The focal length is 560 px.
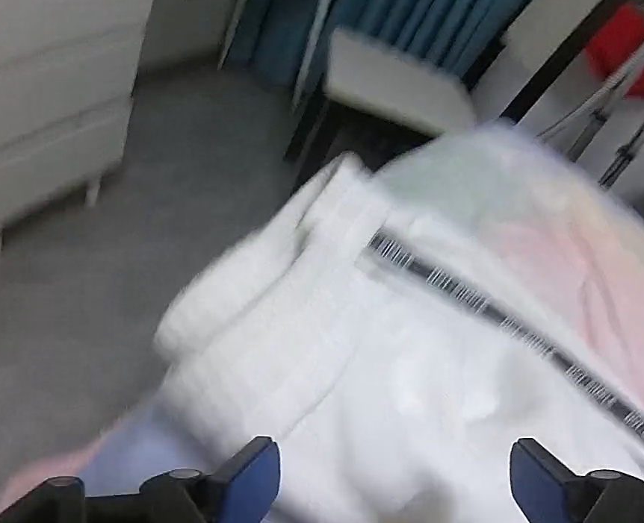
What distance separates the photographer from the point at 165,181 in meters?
1.575

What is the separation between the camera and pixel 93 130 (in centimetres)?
118.3

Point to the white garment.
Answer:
(428, 393)

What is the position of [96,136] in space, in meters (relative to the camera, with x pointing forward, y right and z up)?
(1.196, -0.521, 0.292)

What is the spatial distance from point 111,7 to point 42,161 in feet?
1.150

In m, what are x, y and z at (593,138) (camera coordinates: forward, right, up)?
(1.577, 0.829, 0.401)

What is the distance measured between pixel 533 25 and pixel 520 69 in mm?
165

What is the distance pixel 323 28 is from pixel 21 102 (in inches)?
47.81

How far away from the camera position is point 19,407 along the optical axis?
3.099ft

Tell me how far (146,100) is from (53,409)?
3.961 feet

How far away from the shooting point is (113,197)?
1.450 metres

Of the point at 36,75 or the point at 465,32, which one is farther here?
the point at 465,32

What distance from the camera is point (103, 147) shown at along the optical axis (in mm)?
1243

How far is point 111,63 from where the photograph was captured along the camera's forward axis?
1.100 metres

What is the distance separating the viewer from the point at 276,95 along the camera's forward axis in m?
2.189

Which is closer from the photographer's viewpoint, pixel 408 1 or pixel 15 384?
pixel 15 384

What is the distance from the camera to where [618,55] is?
1.304 metres
